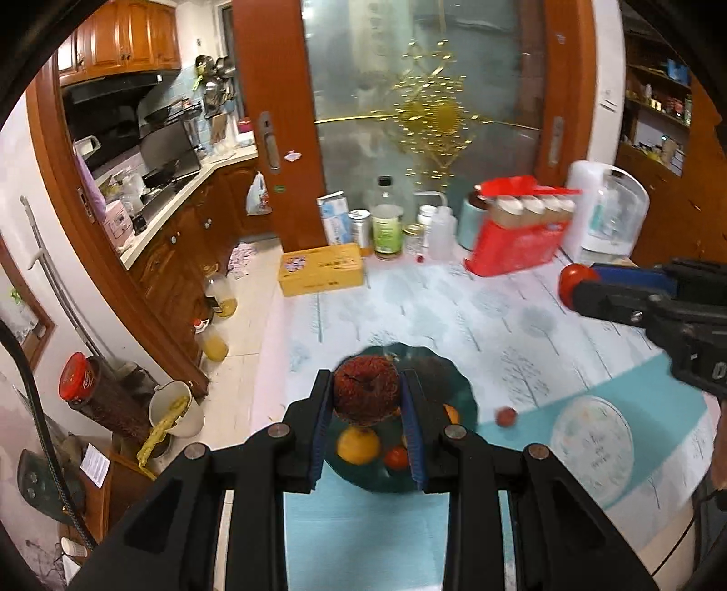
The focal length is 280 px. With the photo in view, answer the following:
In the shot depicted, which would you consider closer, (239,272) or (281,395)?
(281,395)

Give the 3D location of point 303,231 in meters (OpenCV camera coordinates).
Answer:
(-0.152, -0.199, 0.691)

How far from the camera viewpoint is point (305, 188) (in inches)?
23.89

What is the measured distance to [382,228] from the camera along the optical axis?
596 millimetres

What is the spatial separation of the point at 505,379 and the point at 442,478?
0.420 metres

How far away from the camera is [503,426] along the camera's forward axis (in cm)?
34.8

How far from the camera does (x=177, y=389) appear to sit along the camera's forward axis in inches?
42.32

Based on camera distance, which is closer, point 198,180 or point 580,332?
point 580,332

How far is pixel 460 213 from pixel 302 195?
414 mm

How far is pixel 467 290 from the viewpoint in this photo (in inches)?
22.49

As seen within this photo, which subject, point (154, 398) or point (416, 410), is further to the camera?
point (154, 398)

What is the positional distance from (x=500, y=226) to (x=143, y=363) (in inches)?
56.22

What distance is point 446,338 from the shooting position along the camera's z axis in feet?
1.602

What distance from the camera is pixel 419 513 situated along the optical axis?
11.37 inches

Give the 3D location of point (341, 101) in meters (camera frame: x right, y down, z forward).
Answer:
(-0.044, -0.450, 0.484)

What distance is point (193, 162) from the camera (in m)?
1.482

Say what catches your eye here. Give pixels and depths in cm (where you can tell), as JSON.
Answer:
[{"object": "white round plate", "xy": [590, 443]}, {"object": "yellow box", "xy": [322, 268], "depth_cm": 57.6}, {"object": "dark red rough-skinned fruit", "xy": [365, 392], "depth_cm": 10.5}, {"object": "dark green fruit plate", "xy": [456, 387], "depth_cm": 40.0}, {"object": "small red fruit", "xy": [506, 416], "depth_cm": 34.7}, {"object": "white appliance", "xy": [607, 213]}]

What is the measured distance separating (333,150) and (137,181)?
117.5 centimetres
